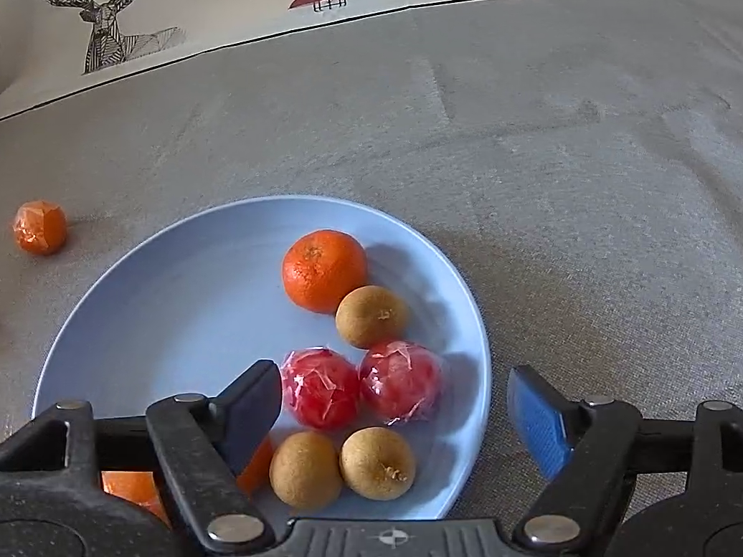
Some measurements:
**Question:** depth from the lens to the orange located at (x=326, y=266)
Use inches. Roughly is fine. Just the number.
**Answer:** 9

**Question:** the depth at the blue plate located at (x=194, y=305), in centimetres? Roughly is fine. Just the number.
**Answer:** 25

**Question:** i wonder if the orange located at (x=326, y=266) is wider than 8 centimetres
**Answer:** No.

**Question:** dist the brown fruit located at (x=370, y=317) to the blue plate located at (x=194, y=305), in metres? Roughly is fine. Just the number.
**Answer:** 0.09

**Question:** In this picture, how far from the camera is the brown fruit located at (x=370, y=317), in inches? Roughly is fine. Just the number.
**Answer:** 8

